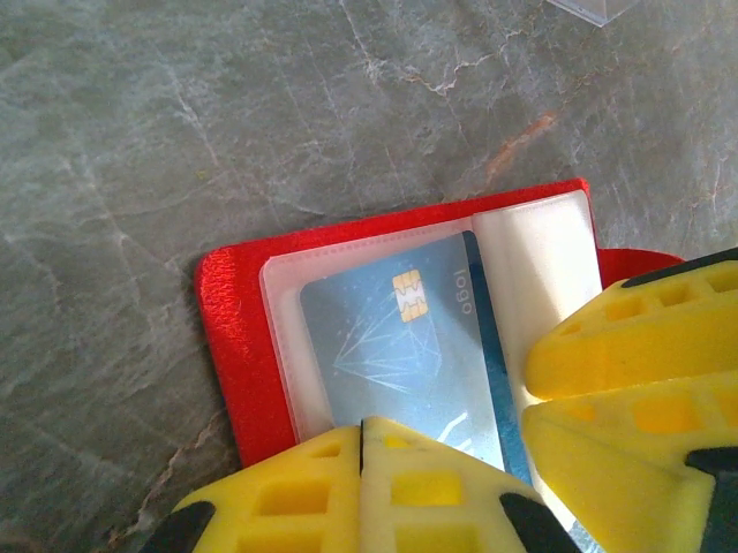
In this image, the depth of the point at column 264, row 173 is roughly 3.7 in.
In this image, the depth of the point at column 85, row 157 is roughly 2.9 in.
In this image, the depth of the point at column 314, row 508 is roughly 2.8 in.
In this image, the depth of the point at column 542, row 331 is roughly 5.3 in.
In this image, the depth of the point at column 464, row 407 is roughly 4.5 in.
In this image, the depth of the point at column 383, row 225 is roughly 4.2 in.
